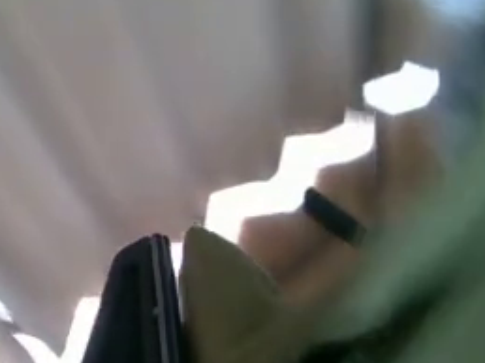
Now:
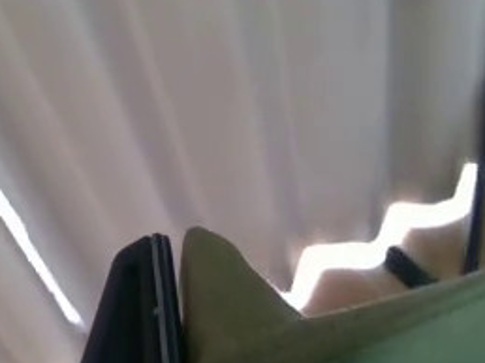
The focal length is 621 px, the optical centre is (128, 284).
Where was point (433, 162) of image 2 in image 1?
[331, 99]
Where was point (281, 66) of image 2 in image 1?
[163, 21]
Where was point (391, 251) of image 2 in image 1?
[309, 193]
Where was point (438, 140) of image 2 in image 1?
[333, 76]
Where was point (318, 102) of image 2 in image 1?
[208, 53]
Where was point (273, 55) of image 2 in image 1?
[154, 11]
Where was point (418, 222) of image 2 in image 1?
[321, 158]
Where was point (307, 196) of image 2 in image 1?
[212, 150]
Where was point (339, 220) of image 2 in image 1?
[248, 170]
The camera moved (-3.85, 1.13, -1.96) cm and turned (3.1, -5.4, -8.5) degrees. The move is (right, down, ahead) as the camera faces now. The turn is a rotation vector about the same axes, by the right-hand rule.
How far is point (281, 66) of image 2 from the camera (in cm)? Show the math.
Match in image 1: (163, 21)
Lens distortion: small
Corrected for the turn = (163, 21) rotated by (-3.1, 5.4, 8.5) degrees = (257, 69)
Parallax in x = 257 − 281 = -24 px
Pixels from centre = 257 − 128 = 129 px
Depth = (focal length × move right − pixels from centre × move ahead) / parallax = (621 × (-3.85) − 129 × (-1.96)) / (-24) = (-2390.85 − (-252.84)) / (-24) = -2138.01 / (-24) = 89.1 cm
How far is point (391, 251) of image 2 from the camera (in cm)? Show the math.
Match in image 1: (309, 193)
Lens distortion: small
Corrected for the turn = (309, 193) rotated by (-3.1, 5.4, 8.5) degrees = (383, 257)
Parallax in x = 383 − 391 = -8 px, too small to triangulate
Estimated depth ≈ 122.3 cm
